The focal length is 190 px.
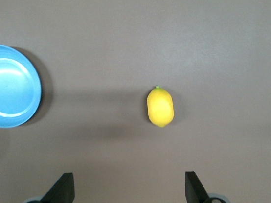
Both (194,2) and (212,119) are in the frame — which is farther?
(212,119)

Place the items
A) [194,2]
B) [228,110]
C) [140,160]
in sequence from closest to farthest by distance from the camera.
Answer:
[194,2] → [228,110] → [140,160]

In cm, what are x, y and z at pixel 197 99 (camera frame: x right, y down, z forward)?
(14.6, -0.5, 44.6)

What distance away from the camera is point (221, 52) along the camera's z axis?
425mm

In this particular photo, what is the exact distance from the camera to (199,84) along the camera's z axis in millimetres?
440

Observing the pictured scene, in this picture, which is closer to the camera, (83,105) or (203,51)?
(203,51)

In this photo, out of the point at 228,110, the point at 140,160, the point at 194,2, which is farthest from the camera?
the point at 140,160

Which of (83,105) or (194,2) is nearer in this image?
(194,2)

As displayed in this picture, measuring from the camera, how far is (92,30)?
1.453ft

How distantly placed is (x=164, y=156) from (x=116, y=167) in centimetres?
12.8

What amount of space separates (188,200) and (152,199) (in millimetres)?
405

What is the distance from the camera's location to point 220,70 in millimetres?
431

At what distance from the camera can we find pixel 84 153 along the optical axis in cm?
49.1

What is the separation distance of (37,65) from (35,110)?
0.361 feet

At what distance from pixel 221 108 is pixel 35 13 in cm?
49.1

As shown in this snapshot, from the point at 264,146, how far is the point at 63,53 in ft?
1.766

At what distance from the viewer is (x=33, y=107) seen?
462 mm

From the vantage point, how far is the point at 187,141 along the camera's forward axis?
46.3 centimetres

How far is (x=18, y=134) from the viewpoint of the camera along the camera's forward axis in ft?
1.636

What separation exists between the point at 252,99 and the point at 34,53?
53.2 centimetres

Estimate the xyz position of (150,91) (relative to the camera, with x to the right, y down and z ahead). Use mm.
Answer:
(37, -24, 453)

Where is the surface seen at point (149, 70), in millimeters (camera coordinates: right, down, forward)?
(34, -72, 446)

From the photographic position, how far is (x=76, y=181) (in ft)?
1.660
